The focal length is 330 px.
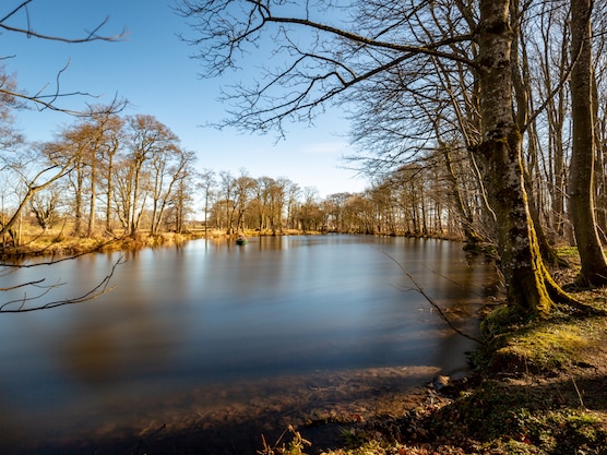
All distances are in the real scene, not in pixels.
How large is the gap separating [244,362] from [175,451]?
1929 mm

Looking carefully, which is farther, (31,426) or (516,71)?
(516,71)

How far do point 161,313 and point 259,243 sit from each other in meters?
24.8

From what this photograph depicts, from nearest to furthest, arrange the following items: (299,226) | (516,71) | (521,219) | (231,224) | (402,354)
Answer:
(521,219)
(402,354)
(516,71)
(231,224)
(299,226)

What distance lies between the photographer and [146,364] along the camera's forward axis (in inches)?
193

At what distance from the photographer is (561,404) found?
272 centimetres

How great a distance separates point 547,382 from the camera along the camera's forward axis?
315 centimetres

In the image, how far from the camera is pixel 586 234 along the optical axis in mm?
5962

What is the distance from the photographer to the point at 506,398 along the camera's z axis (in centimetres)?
293

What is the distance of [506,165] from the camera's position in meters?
4.31

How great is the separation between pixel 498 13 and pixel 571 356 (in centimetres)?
413

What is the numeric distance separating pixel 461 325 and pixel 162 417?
206 inches

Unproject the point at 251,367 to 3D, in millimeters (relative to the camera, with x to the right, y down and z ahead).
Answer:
(-775, 2062, 4779)

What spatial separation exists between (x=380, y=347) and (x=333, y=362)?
100cm

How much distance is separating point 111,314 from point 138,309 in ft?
2.05

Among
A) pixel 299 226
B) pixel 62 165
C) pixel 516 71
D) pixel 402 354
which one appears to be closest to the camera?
pixel 62 165

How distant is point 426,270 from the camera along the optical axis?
557 inches

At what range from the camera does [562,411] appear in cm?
261

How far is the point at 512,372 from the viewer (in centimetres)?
354

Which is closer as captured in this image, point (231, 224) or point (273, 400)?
point (273, 400)

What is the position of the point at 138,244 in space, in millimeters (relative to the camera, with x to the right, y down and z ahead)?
(-12277, 1300, 23626)

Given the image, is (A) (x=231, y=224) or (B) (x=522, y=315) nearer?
(B) (x=522, y=315)

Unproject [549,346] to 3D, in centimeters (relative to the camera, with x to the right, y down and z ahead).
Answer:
(272, 132, 374)
